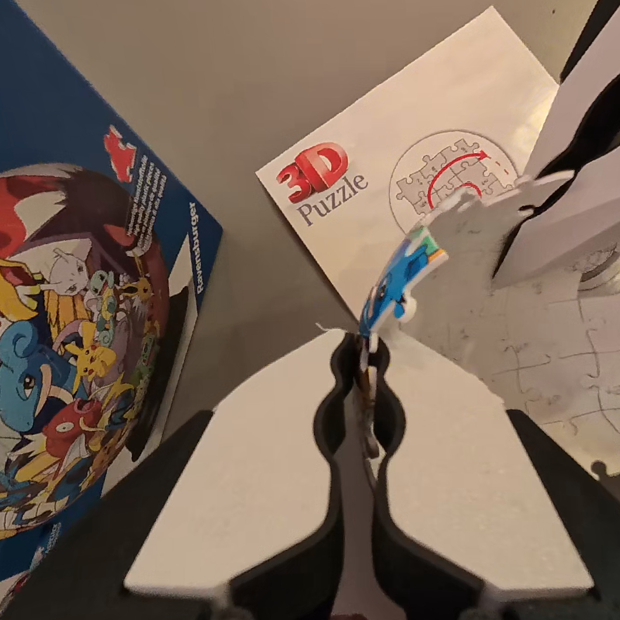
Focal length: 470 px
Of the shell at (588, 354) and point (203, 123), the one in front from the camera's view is the shell at (588, 354).
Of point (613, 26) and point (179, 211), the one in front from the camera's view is point (613, 26).
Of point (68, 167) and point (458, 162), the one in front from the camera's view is point (68, 167).
